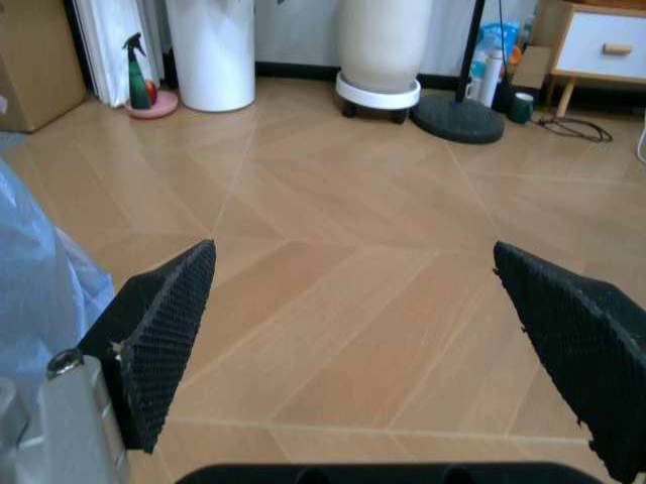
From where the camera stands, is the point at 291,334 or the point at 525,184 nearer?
the point at 291,334

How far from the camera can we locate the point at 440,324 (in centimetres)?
71.2

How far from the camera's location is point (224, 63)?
1.371 meters

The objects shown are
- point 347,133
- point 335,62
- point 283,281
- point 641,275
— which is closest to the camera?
point 283,281

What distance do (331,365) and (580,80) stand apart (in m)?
1.768

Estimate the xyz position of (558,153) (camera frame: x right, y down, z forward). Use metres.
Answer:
(1.004, -0.286, 1.361)

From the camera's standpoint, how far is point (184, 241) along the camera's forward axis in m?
0.839

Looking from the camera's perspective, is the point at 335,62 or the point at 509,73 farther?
the point at 335,62

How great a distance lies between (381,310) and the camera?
0.728m

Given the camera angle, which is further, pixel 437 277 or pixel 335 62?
pixel 335 62

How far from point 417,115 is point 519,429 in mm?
1123

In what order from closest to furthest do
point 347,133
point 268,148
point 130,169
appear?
point 130,169 → point 268,148 → point 347,133

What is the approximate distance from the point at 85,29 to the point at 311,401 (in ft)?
4.828

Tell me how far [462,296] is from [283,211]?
0.516 metres

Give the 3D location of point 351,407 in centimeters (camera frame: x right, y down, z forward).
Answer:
(5.5, 21.6, 57.4)

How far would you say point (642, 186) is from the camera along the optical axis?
1.205 m

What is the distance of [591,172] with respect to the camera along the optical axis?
126.0 centimetres

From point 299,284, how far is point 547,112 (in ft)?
5.457

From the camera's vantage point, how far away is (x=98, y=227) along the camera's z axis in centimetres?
86.2

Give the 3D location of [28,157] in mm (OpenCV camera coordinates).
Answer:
(-986, -219, 1090)

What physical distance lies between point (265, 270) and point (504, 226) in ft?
2.348

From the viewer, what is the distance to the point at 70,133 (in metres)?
1.223

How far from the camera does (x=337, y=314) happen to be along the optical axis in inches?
28.14
